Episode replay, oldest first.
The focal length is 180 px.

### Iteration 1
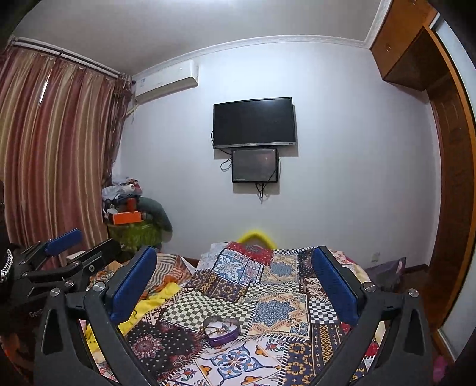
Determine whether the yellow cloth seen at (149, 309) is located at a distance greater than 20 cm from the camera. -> Yes.

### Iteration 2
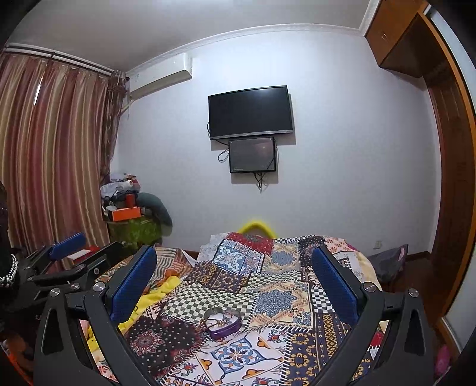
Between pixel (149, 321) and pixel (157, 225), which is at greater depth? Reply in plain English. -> Pixel (157, 225) is farther.
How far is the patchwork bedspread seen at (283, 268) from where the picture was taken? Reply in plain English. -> Approximately 76 cm.
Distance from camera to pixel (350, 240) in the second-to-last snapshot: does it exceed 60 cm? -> Yes.
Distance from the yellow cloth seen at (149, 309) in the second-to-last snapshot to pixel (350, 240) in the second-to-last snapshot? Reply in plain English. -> That's roughly 163 cm.
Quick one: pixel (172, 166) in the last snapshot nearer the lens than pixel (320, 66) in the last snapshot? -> No.
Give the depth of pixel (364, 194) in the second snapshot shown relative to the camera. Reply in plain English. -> 132 cm from the camera.
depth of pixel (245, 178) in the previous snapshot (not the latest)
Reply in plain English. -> About 156 cm.
